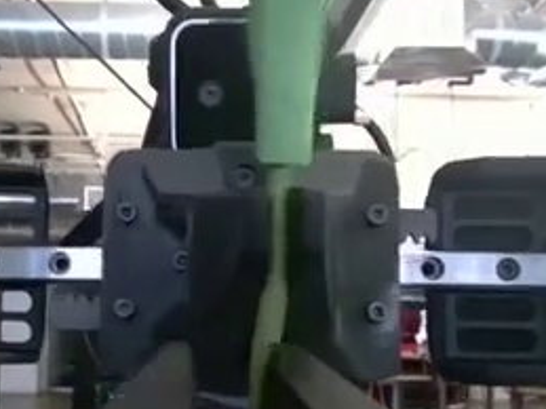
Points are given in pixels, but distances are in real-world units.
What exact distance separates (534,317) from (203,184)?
97mm

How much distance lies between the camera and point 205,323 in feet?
0.532

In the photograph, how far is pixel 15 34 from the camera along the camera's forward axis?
3.134m

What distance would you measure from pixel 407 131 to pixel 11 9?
9.231 ft

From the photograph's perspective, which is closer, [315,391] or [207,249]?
[315,391]

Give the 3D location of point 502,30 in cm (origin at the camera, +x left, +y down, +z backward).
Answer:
(-116.4, -89.1, -381.4)

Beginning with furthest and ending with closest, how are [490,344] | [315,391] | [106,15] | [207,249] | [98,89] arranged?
1. [98,89]
2. [106,15]
3. [490,344]
4. [207,249]
5. [315,391]

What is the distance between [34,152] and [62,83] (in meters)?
0.931

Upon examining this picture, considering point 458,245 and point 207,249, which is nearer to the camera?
point 207,249

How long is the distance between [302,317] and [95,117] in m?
5.027

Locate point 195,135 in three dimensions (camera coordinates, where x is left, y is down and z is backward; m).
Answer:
(0.025, -0.021, -0.210)

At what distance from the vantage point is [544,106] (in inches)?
199.59

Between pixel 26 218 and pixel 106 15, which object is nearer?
pixel 26 218

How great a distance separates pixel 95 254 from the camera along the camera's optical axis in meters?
0.182

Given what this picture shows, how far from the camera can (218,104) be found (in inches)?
8.37

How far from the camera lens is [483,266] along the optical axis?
191 millimetres

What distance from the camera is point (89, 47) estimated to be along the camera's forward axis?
3322 millimetres

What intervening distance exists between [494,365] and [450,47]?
3737mm

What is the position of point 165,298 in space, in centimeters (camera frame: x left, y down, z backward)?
(2.7, 2.3, -16.6)

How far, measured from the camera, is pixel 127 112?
489.2 cm

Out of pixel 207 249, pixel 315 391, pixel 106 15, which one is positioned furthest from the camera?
pixel 106 15

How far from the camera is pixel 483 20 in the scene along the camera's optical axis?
3821mm
